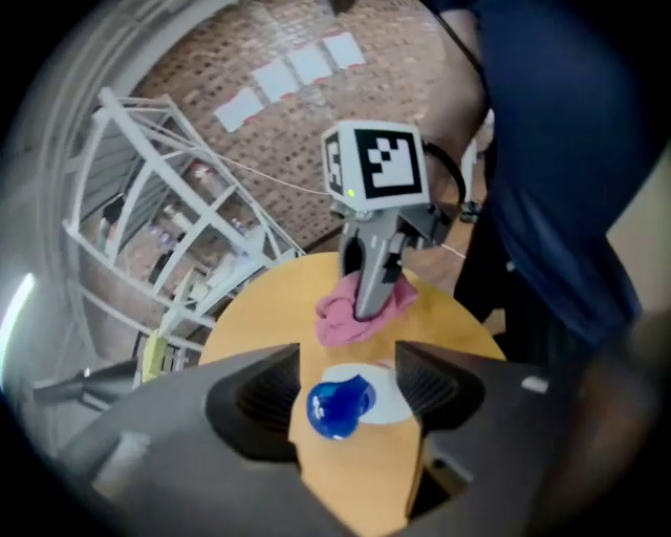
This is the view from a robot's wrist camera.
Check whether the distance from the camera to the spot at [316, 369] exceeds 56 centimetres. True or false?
False
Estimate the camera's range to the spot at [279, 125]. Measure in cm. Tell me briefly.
86 centimetres.
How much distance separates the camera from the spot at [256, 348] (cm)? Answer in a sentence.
I'd estimate 39 centimetres.
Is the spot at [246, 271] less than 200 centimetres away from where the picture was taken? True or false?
True
